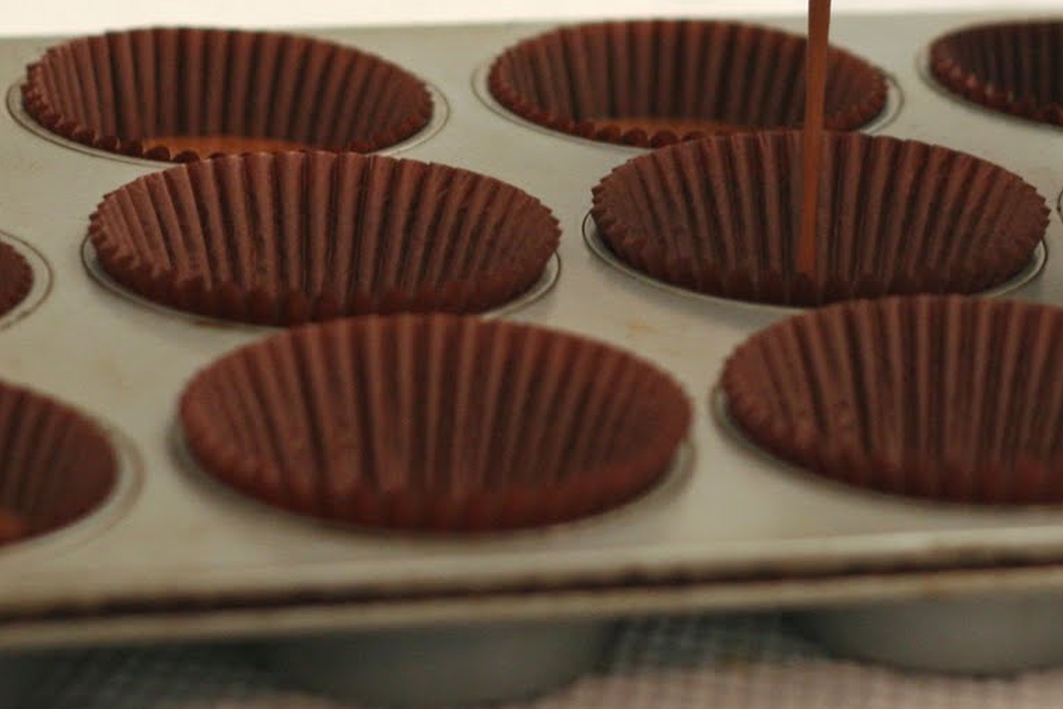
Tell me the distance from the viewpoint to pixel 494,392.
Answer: Roughly 588 mm from the viewpoint.
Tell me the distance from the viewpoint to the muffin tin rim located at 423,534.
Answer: Roughly 534 mm from the viewpoint.
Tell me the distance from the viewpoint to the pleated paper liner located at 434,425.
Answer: Roughly 588 mm from the viewpoint.
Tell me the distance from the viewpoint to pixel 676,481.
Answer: Roughly 552 mm from the viewpoint.
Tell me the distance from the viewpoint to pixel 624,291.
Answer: Roughly 620 mm from the viewpoint.
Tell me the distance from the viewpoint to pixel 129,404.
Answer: Roughly 569 mm from the viewpoint.
